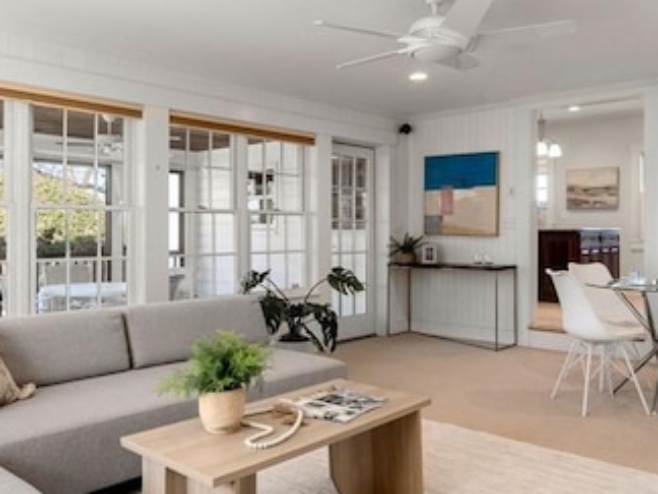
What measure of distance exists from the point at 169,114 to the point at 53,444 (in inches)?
118

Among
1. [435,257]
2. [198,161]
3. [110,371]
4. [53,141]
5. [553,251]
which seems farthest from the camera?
[553,251]

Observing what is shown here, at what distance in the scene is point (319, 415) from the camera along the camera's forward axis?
2.45 meters

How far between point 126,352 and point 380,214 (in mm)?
4072

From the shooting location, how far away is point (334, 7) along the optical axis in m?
3.52

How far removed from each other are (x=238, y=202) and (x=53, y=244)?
1747 millimetres

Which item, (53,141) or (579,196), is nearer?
(53,141)

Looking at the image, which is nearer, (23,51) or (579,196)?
(23,51)

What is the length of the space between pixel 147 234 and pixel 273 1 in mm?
2103

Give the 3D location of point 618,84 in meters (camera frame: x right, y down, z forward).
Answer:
(2.54, -1.44, 5.44)

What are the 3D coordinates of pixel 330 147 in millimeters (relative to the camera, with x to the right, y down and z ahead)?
(5, -1020, 6248)

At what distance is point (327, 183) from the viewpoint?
244 inches

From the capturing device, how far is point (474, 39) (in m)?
3.18

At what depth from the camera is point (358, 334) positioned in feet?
22.3

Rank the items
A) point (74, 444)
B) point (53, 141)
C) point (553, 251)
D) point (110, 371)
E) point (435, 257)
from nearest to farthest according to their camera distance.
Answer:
point (74, 444)
point (110, 371)
point (53, 141)
point (435, 257)
point (553, 251)

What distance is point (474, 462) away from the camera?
10.5 feet

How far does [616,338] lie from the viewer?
13.4 feet

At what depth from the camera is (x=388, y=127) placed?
6.94m

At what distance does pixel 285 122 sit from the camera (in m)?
5.76

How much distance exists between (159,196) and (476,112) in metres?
3.54

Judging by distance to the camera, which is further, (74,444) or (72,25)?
(72,25)

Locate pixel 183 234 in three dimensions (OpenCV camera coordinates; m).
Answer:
(-1.22, -0.11, 5.12)

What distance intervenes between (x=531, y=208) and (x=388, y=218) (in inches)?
61.5
